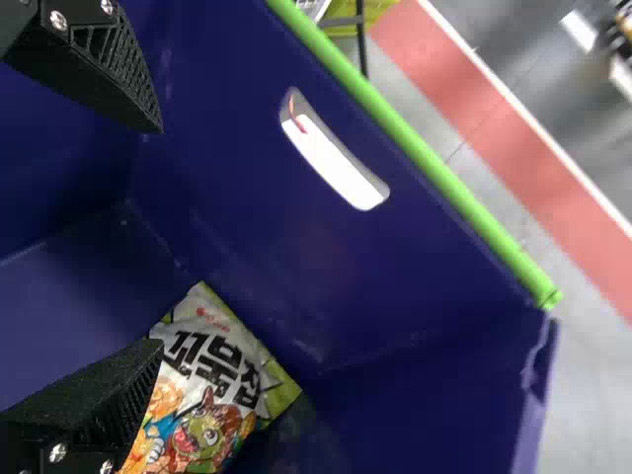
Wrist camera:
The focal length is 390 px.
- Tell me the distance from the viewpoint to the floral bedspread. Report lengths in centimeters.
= Not in view.
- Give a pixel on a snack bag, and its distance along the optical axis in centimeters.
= (218, 375), 38.0 cm
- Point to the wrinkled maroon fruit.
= Not found.
